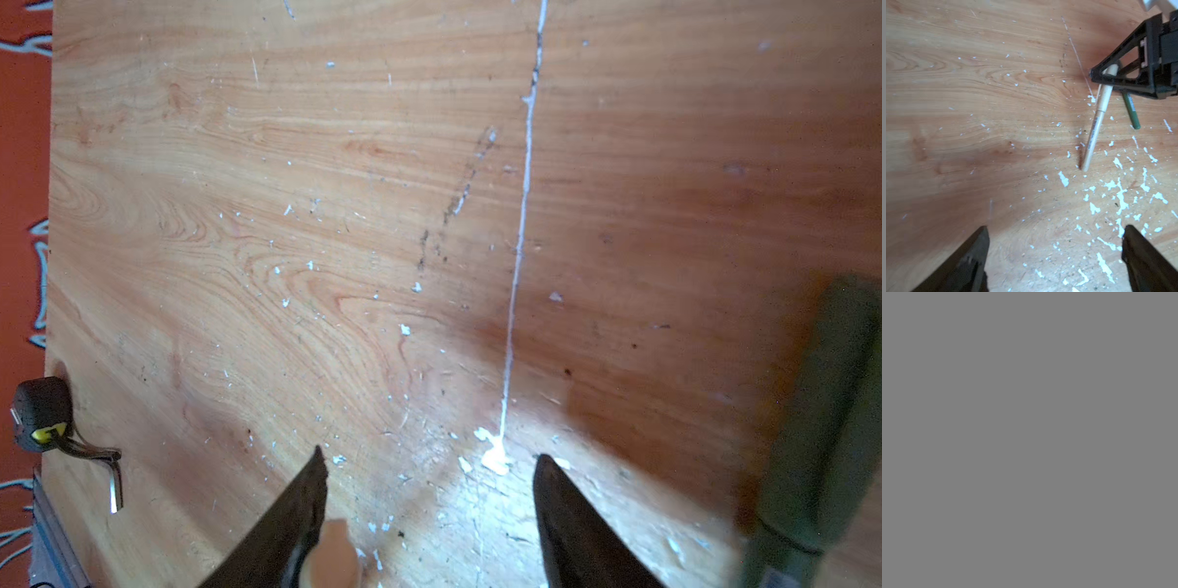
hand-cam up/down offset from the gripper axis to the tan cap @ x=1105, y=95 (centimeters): up 4.0
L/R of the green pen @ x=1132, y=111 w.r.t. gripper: right
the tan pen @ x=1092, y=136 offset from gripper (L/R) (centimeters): right 5.4
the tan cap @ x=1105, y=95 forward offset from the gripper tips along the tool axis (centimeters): 15.8
